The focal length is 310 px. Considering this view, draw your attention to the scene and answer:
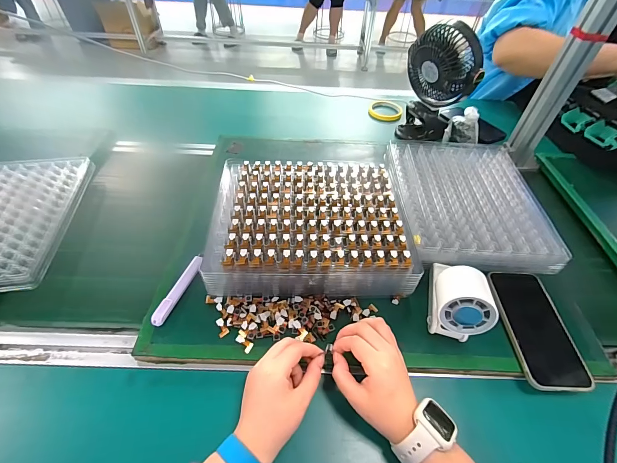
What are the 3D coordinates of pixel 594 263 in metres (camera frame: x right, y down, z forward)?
(0.497, 0.055, 0.545)

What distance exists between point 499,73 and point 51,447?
5.450 ft

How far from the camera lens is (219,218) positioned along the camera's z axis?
45.7cm

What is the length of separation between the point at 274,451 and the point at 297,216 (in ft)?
0.915

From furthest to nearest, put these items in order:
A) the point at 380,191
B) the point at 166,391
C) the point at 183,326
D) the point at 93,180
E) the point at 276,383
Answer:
the point at 166,391 → the point at 93,180 → the point at 380,191 → the point at 183,326 → the point at 276,383

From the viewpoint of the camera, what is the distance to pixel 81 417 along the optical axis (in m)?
0.966

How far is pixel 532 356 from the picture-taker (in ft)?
1.274

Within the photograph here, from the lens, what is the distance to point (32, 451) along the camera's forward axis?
870 millimetres

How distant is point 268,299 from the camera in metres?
0.429

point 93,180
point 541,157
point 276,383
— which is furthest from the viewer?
point 541,157

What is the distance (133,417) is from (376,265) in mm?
1132

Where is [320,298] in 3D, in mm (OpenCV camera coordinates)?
(16, 91, 429)

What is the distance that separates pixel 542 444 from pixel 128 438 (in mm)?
1215

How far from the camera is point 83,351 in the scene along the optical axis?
0.415 m

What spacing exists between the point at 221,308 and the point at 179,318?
0.188ft

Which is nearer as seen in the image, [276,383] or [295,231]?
[276,383]

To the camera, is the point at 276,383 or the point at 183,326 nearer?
the point at 276,383

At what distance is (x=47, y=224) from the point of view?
1.685ft

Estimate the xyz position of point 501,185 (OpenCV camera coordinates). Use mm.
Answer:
(357, -85, 580)

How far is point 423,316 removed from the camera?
0.430 m

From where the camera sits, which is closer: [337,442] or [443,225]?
[337,442]

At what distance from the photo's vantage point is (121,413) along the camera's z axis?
1.063 meters

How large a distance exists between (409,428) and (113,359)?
1.187 ft
